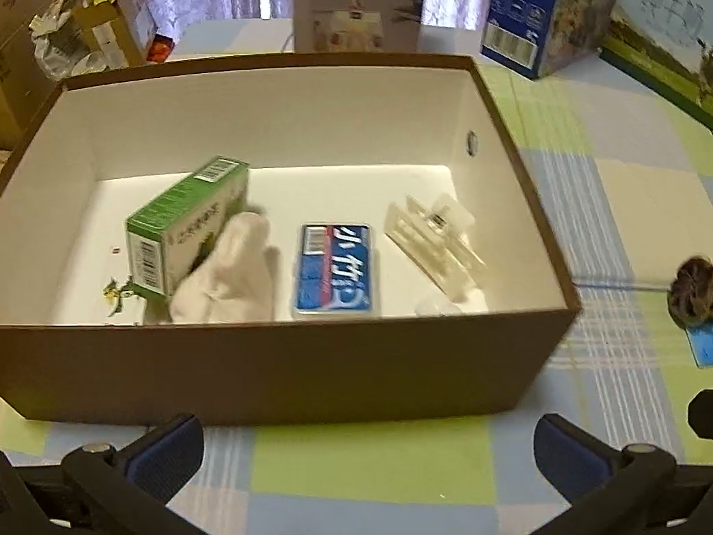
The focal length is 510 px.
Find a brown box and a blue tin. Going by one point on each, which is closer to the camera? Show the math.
Brown box: pixel (261, 371), depth ≈ 23.9 cm
Blue tin: pixel (336, 270), depth ≈ 33.3 cm
Compare the depths: 23.9 < 33.3
Answer: brown box
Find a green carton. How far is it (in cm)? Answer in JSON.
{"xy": [179, 227], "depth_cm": 29.3}
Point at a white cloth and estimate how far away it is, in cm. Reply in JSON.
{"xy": [233, 272], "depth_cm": 28.6}
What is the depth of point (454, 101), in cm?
38.9
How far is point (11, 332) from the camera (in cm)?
19.7
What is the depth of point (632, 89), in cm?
58.3
